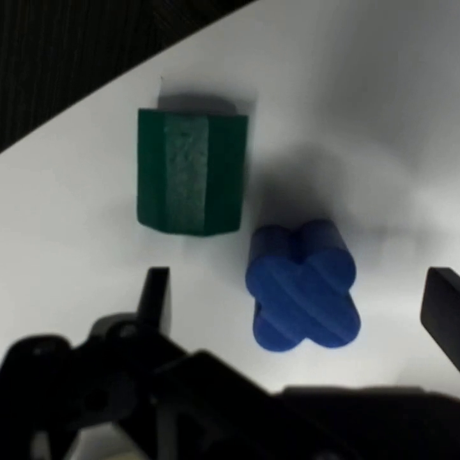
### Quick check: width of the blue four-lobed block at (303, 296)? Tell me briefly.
Width-wise, the blue four-lobed block at (303, 296) comes in at 0.036 meters.

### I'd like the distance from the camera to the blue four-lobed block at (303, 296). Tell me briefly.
From the viewpoint of this photo, the blue four-lobed block at (303, 296) is 0.160 meters away.

